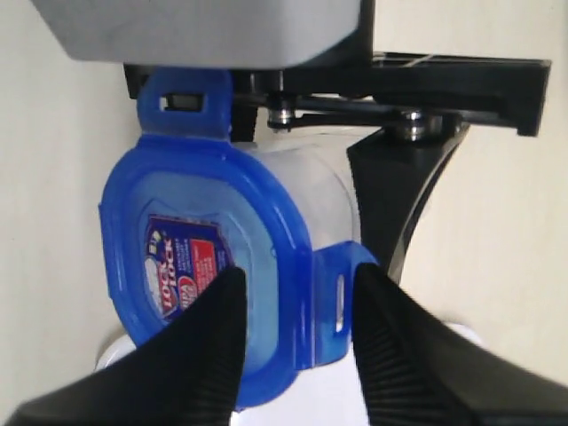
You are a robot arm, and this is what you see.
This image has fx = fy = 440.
Question: What's the camera depth reading for the surface at [208, 406]? Use cm. Roughly is fine. Use a full sentence.
Answer: From the viewpoint of this photo, the surface at [208, 406] is 7cm away.

Question: Camera-wise, the surface at [445, 359] or the surface at [491, 294], which is closer? Use a full sentence.
Answer: Of the surface at [445, 359] and the surface at [491, 294], the one in front from the camera's view is the surface at [445, 359].

Question: How far would I have to move to get from the surface at [208, 406] to the surface at [445, 359] in a straight line? Use cm. Roughly is fine. Use a full sentence.
Answer: A straight line from the surface at [208, 406] to the surface at [445, 359] would be 4cm long.

Question: Depth estimate for the surface at [519, 317], please. Use cm. Roughly is fine. Use a full sentence.
Answer: The distance from the camera to the surface at [519, 317] is 33cm.

Question: If you measured from the camera, would the surface at [16, 218] or the surface at [198, 171] be closer? Use a full sentence.
Answer: Comparing the surface at [16, 218] with the surface at [198, 171], the nearer to the camera is the surface at [198, 171].

Question: What depth would a depth sensor at the camera report for the surface at [496, 133]? Use cm. Roughly is fine. Tell me briefly.
Answer: The surface at [496, 133] sits 31cm from the camera.

Question: distance the surface at [198, 171] and the surface at [496, 133]
Use cm. Roughly is fine. Use a full sentence.
Answer: distance from the surface at [198, 171] to the surface at [496, 133] is roughly 26cm

